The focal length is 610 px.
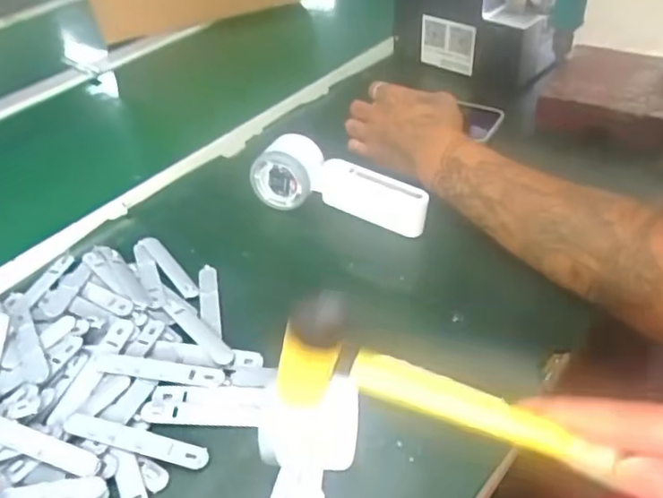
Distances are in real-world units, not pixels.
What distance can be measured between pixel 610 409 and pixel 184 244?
0.392 meters

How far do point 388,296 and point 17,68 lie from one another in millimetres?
910

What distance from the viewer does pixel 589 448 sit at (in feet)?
0.843

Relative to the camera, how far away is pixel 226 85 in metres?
1.019

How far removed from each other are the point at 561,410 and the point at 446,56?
0.639 m

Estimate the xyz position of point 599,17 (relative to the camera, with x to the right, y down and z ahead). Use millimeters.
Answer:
(331, -286, 758)

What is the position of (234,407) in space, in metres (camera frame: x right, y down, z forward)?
(-0.066, 0.108, 0.419)

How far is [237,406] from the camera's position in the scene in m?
0.419

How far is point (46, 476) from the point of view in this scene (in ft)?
1.237

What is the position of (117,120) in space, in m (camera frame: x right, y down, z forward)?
(-0.341, -0.205, 0.979)

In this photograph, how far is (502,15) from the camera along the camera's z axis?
2.439ft

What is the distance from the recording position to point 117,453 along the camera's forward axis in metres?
0.390

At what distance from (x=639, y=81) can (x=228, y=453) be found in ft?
2.005

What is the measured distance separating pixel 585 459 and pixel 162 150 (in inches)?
36.94

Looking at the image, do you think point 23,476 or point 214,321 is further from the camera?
point 214,321

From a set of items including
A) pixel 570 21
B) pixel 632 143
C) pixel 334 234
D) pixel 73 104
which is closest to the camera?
pixel 334 234

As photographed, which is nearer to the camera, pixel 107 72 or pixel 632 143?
pixel 632 143

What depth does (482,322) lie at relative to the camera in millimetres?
467

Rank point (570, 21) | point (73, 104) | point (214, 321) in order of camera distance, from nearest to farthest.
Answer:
point (214, 321) < point (570, 21) < point (73, 104)

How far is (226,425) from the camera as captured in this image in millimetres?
412

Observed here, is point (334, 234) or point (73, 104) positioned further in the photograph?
point (73, 104)

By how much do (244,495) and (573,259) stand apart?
28.5 cm

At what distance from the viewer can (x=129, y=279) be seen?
0.520 meters
